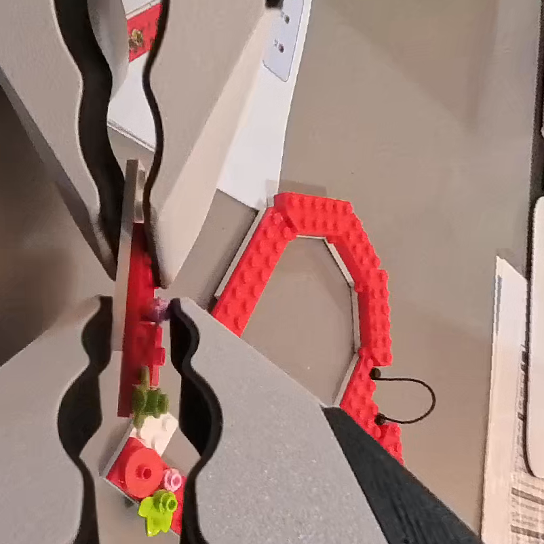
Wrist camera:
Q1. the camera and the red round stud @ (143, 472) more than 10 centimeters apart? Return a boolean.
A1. True

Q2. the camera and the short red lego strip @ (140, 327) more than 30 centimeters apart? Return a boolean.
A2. False

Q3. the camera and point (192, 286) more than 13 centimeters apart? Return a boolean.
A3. True

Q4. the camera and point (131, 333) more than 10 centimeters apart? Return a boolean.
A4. True

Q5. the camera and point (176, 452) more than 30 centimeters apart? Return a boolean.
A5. False

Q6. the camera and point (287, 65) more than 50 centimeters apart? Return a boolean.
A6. False

